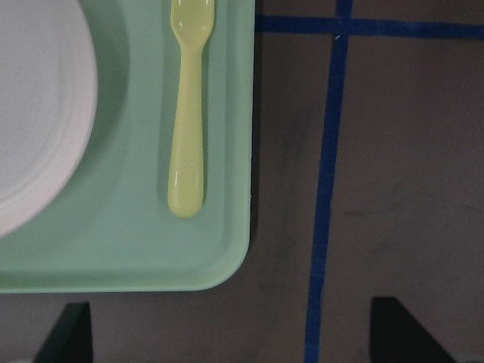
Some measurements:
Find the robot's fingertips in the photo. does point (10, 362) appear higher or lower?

Lower.

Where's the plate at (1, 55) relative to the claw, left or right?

Left.

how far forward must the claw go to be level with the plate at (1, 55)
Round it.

0.12 m.

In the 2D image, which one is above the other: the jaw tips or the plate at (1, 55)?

The plate at (1, 55).

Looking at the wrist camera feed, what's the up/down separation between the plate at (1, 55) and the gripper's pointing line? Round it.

0.10 m up.

